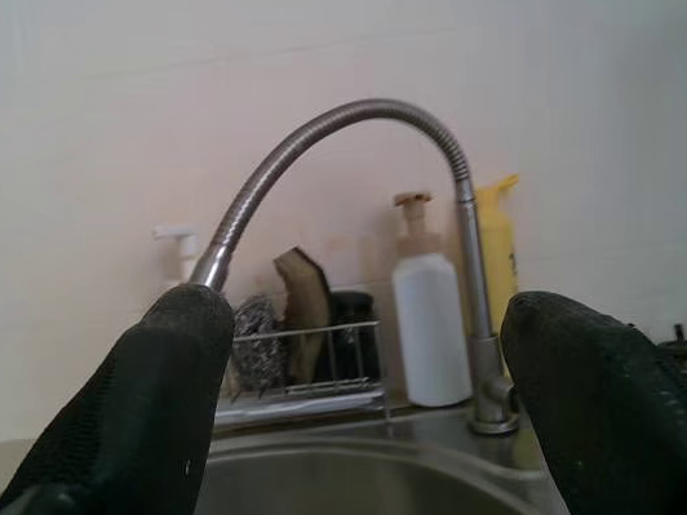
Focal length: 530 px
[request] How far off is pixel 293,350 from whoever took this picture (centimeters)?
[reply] Approximately 49.7 cm.
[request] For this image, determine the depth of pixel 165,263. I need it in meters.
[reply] Approximately 0.555 m.
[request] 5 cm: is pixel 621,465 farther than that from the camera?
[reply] Yes.
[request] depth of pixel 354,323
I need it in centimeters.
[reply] Approximately 50.1 cm.
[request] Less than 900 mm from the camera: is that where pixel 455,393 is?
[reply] Yes.
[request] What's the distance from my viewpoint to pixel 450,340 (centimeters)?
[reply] Approximately 48.9 cm.
